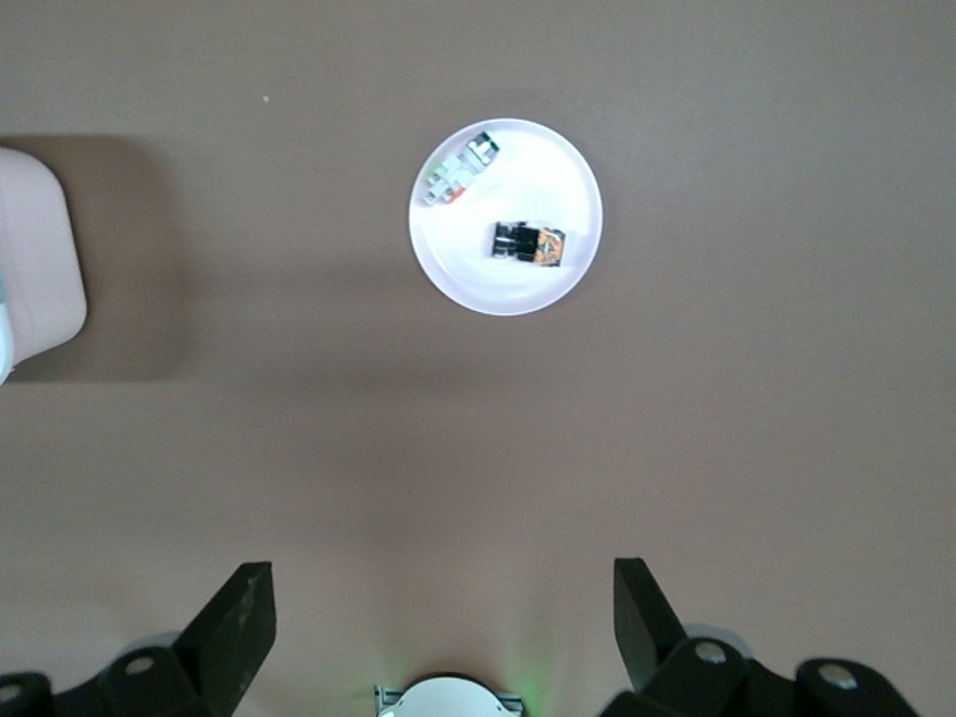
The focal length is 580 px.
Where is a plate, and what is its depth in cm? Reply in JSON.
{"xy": [539, 182], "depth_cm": 55.3}
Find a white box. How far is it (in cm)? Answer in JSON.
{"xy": [45, 306], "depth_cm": 54.4}
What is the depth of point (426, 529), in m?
0.670
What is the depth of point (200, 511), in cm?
68.2
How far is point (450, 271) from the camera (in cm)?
58.1
